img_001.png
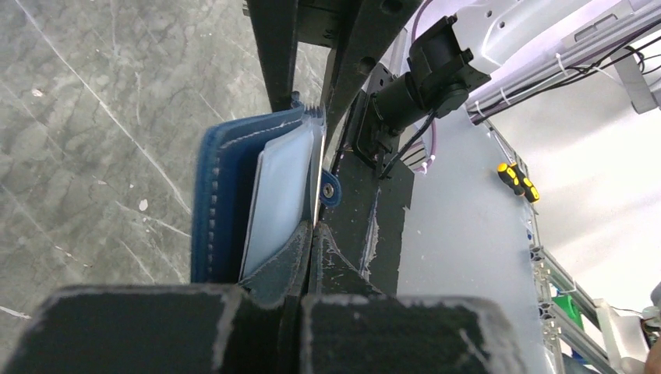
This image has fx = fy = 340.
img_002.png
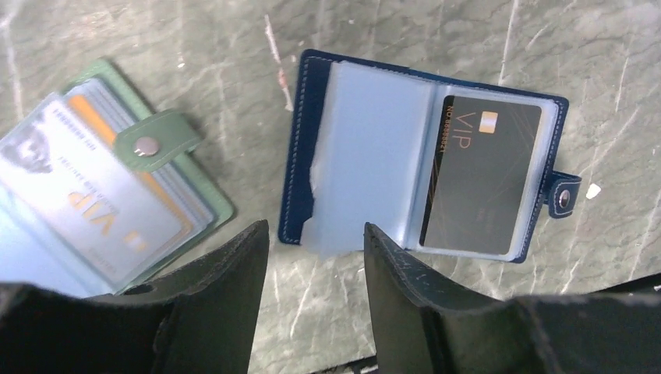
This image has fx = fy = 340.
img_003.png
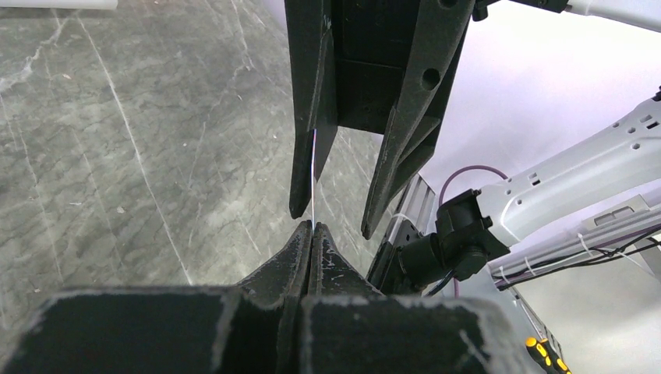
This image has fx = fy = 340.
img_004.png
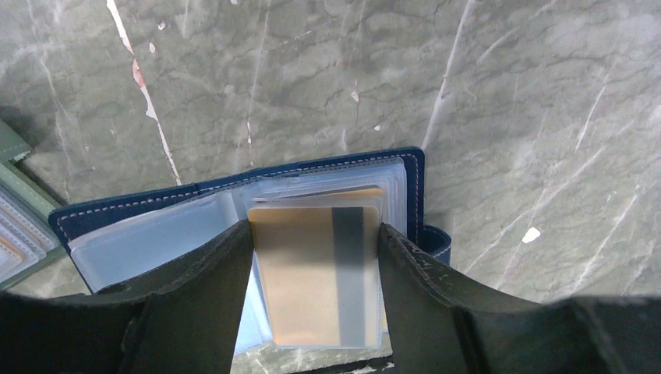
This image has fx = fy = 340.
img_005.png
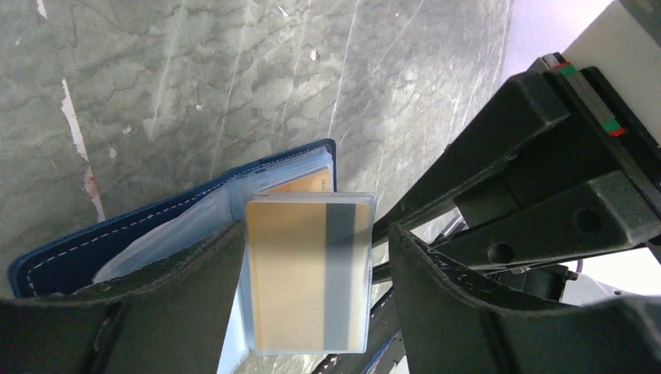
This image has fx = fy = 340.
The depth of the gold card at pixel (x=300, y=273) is 15.8 cm.
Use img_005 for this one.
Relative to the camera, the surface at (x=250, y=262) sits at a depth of 15.7 cm.
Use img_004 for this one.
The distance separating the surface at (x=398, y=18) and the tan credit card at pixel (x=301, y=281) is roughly 11.9 cm.
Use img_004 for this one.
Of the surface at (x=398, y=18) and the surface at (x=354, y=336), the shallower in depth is the surface at (x=398, y=18).
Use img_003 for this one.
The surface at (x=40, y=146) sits 24.3 cm from the camera.
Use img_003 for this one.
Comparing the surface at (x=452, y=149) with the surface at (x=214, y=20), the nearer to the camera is the surface at (x=214, y=20).
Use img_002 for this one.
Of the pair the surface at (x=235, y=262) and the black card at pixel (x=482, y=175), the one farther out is the black card at pixel (x=482, y=175).
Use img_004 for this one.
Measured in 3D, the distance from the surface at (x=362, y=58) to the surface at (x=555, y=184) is 11.9 cm.
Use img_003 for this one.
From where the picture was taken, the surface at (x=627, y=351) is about 89.8 cm away.
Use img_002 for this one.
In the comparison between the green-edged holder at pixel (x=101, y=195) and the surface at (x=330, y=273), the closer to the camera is the green-edged holder at pixel (x=101, y=195).
